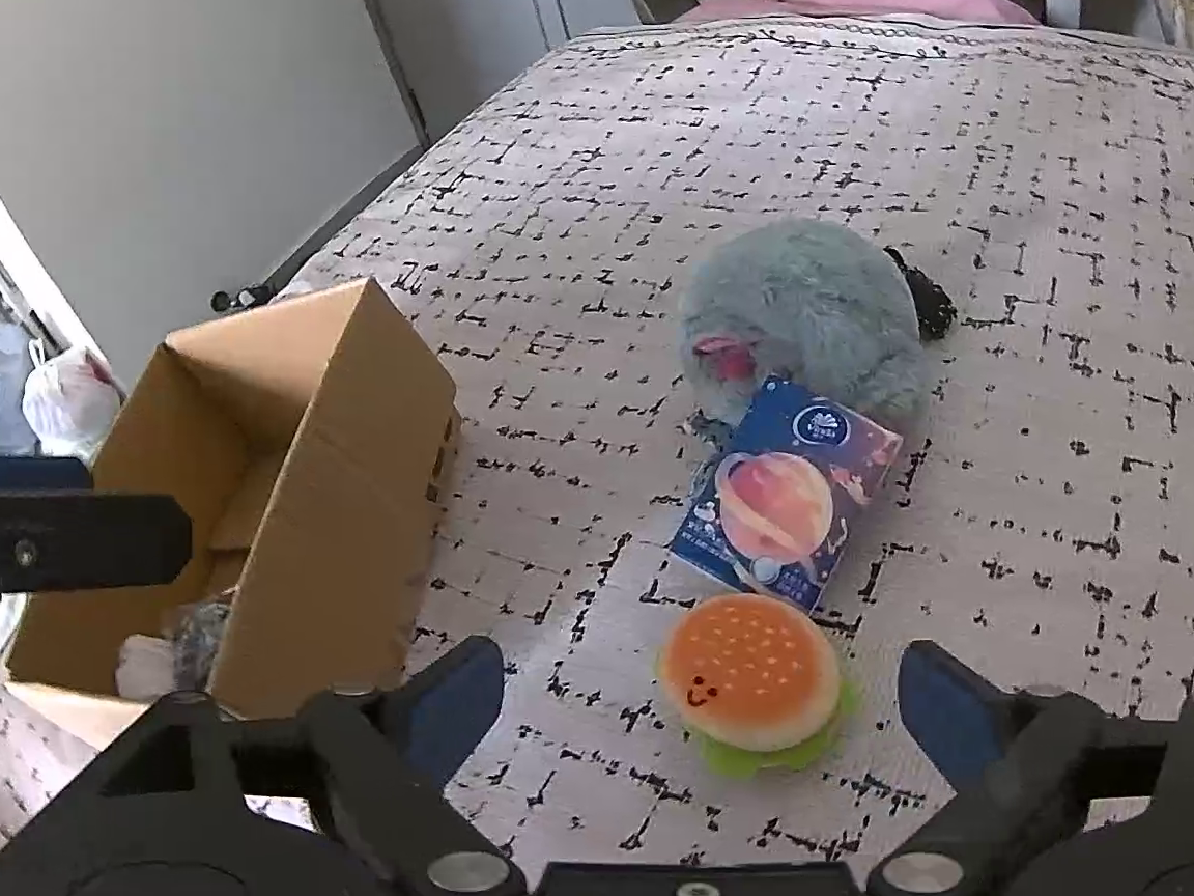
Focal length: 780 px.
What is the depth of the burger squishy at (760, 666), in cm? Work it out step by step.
True size: about 5.0 cm
Opposite edges: (695, 733), (809, 618)
Apparent size = sqrt((809 - 695)^2 + (733 - 618)^2) = 162 px
Depth = focal length * true size / apparent size = 780 * 5.0 / 162 = 24.1 cm
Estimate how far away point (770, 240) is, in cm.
27.7
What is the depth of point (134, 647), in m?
0.274
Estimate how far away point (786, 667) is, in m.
0.224
